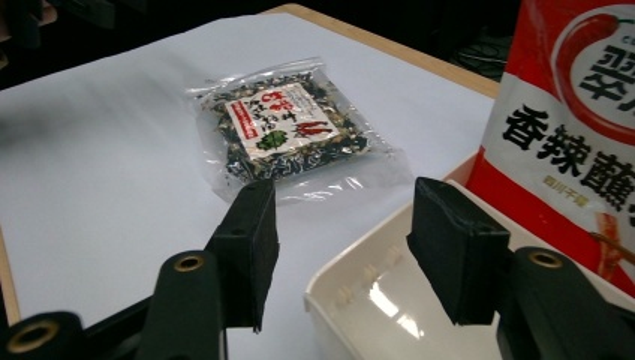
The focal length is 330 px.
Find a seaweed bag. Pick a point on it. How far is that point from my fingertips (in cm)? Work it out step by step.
Where the fingertips would meet: at (342, 199), depth ≈ 11.2 cm
Seaweed bag: at (285, 131), depth ≈ 35.2 cm
Forward = object depth − fingertip depth = 35.2 − 11.2 = 24.0 cm
Right of the fingertips ≈ -4.3 cm
Down from the fingertips ≈ -5.9 cm
Straight-line distance = √(forward² + right² + down²) = √(24.0² + (-4.3)² + (-5.9)²) = 25.1 cm
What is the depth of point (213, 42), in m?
0.55
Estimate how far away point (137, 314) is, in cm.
6.4
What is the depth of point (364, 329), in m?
0.22
